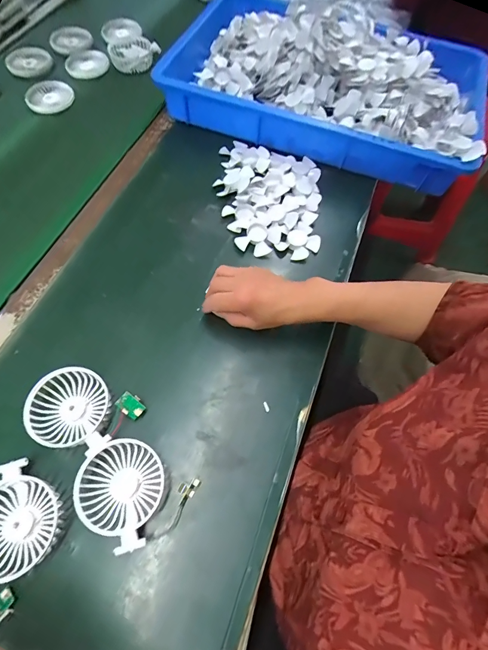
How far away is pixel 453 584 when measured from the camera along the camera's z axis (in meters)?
0.203

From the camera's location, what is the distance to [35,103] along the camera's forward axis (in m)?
0.644

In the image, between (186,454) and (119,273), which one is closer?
(186,454)

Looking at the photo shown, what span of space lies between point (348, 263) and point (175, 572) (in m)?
0.455

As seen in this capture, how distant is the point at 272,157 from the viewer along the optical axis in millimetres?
604

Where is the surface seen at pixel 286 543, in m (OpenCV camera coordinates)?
(0.051, 0.264, 0.405)

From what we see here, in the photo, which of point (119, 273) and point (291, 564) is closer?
point (291, 564)

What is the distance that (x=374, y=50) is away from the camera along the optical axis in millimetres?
602

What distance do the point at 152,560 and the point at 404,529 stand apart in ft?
0.831

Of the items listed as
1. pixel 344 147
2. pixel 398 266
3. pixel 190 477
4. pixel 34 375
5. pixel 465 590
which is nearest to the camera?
pixel 465 590

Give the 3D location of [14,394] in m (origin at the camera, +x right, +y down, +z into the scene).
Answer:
(-0.286, 0.087, 0.417)

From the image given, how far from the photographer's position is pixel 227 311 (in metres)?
0.419

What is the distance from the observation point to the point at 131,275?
497 millimetres

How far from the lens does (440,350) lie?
41.3cm

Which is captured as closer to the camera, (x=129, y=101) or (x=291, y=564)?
(x=291, y=564)

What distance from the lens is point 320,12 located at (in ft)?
2.018

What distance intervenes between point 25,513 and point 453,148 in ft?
2.466

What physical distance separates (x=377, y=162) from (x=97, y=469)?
604 millimetres

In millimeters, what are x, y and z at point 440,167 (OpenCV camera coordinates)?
(301, -242, 519)

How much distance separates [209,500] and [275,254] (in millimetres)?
352

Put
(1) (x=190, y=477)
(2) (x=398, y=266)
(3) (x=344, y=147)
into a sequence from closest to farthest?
(1) (x=190, y=477)
(3) (x=344, y=147)
(2) (x=398, y=266)

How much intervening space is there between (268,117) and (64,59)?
49.6 centimetres

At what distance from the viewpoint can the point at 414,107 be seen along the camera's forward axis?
0.569 metres
